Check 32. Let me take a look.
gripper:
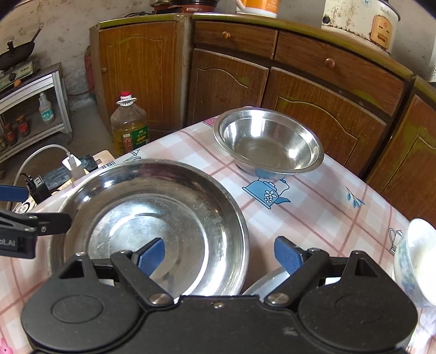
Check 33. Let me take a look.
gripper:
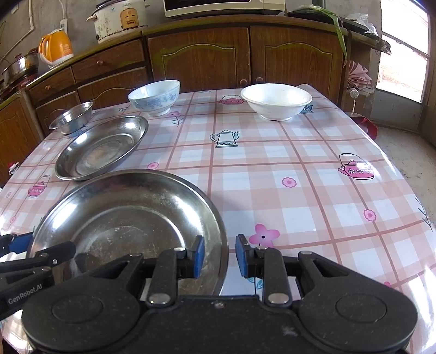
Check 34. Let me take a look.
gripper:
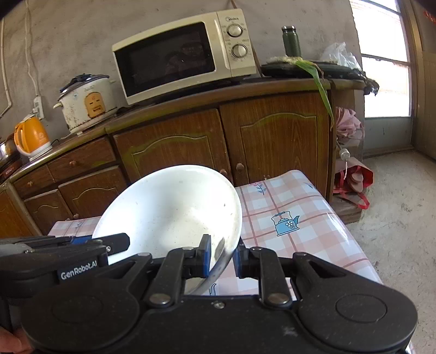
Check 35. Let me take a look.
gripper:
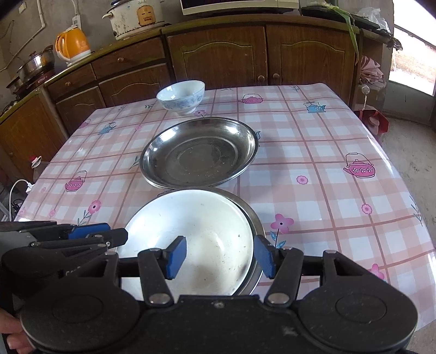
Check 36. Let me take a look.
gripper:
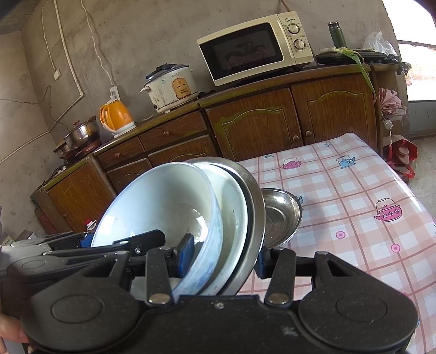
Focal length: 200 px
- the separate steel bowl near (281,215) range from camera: 41.6cm
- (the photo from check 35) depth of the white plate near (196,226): 25.6cm
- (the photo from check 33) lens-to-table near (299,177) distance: 25.8cm
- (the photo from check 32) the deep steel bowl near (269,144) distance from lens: 32.1cm
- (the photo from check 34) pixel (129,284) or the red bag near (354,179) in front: pixel (129,284)
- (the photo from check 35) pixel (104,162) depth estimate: 42.6cm
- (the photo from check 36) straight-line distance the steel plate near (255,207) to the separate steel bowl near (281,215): 32.4cm
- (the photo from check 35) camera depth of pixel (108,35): 90.1cm
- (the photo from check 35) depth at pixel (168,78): 73.6cm
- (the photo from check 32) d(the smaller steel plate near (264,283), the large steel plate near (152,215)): 14.2cm
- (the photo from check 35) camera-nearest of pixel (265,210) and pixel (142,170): pixel (265,210)
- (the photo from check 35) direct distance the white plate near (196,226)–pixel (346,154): 30.4cm
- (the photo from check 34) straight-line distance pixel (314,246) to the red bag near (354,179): 75.7cm
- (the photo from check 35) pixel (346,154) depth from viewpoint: 32.8cm
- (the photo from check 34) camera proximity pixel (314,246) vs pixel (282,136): pixel (314,246)
